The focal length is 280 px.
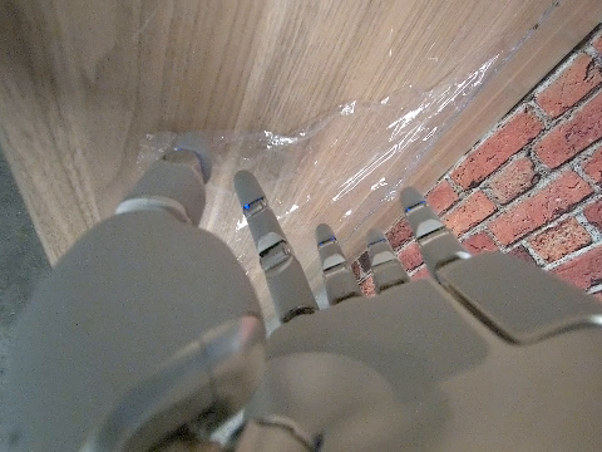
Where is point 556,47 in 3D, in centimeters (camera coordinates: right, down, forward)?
(38.8, -24.9, 42.3)

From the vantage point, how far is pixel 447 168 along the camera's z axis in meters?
0.647

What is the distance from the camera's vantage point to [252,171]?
23.0 cm

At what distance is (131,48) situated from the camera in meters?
0.119

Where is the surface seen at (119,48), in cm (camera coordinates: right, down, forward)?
(-7.4, -6.6, 11.7)

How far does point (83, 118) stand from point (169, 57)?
46 millimetres

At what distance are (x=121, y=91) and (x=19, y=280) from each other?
858 mm

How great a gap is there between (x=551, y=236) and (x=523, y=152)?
6.49 inches

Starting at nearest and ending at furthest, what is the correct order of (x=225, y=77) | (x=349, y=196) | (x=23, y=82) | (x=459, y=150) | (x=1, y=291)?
1. (x=23, y=82)
2. (x=225, y=77)
3. (x=349, y=196)
4. (x=459, y=150)
5. (x=1, y=291)

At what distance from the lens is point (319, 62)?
0.181 m

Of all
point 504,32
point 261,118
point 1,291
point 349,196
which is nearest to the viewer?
point 261,118

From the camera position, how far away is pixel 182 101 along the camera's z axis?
14.9 centimetres

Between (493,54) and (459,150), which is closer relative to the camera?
(493,54)

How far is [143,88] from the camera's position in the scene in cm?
13.3

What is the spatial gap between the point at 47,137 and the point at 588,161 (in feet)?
2.388

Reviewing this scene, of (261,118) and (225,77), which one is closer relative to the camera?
(225,77)

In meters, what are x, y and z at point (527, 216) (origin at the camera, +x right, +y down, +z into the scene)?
(0.472, -0.017, 0.572)

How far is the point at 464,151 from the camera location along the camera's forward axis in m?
0.607

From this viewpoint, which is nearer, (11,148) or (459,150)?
(11,148)

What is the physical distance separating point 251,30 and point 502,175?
0.640 m

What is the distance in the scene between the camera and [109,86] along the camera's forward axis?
12.5 cm

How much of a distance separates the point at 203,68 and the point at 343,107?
4.84 inches

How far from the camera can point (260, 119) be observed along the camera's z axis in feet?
0.623
